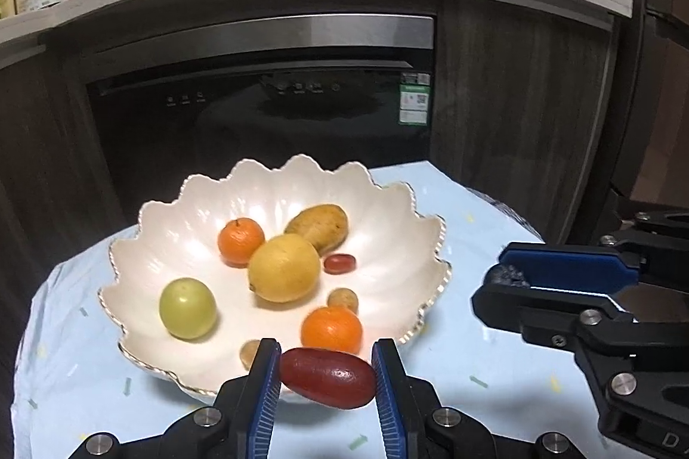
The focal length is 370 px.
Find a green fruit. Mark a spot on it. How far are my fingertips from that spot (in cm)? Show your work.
Where the fingertips would meet: at (325, 350), depth ≈ 13.1 cm
Green fruit: at (187, 307), depth ≈ 26.2 cm
Forward = object depth − fingertip depth = 26.2 − 13.1 = 13.1 cm
Right of the fingertips ≈ -10.5 cm
Down from the fingertips ≈ 0.5 cm
Total distance = √(forward² + right² + down²) = √(13.1² + (-10.5)² + 0.5²) = 16.8 cm
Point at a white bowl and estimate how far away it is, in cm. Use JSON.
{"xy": [269, 183], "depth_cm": 39.6}
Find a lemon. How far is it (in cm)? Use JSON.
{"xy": [283, 268], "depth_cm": 28.6}
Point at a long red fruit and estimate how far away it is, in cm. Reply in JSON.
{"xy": [328, 378], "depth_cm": 10.8}
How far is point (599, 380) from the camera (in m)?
0.072
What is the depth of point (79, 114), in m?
0.528
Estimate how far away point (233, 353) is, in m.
0.272
